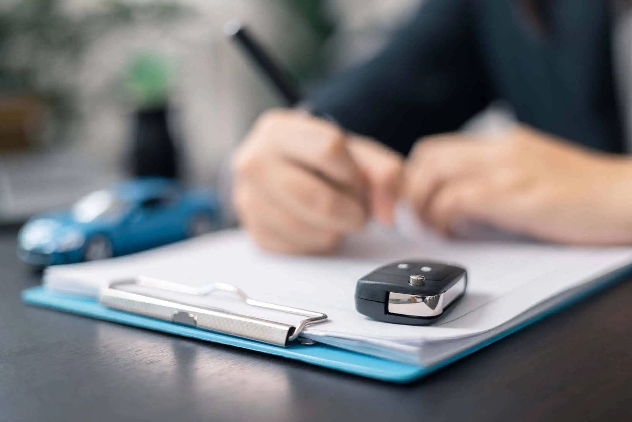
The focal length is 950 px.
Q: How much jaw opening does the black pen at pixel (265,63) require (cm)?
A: 1.0 centimeters
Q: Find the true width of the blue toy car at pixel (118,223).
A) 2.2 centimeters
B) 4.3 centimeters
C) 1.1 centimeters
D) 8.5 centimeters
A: B) 4.3 centimeters
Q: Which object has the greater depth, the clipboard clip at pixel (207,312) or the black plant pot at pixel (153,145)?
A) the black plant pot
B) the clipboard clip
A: A) the black plant pot
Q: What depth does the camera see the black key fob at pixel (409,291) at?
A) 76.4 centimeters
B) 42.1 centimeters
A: B) 42.1 centimeters
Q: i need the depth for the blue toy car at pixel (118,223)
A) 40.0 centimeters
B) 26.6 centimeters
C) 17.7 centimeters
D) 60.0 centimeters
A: D) 60.0 centimeters
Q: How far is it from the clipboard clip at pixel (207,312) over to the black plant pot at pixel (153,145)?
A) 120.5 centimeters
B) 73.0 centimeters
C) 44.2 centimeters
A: C) 44.2 centimeters
